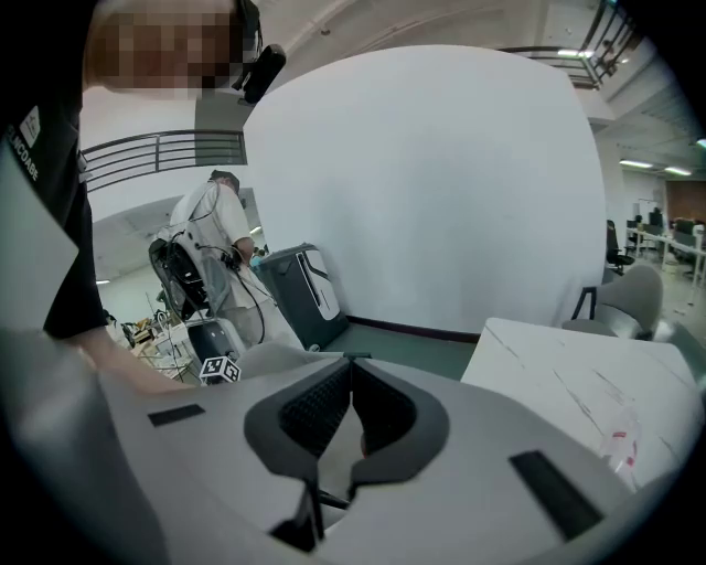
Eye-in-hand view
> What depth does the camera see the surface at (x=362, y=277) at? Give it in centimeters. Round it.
167 centimeters.
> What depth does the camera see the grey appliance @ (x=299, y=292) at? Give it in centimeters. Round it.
150 centimeters.
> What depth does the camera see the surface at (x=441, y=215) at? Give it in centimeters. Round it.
105 centimeters.
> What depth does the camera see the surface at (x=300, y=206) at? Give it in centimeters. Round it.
187 centimeters.
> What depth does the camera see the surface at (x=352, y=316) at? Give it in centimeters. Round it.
195 centimeters.
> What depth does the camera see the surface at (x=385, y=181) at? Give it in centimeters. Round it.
120 centimeters.
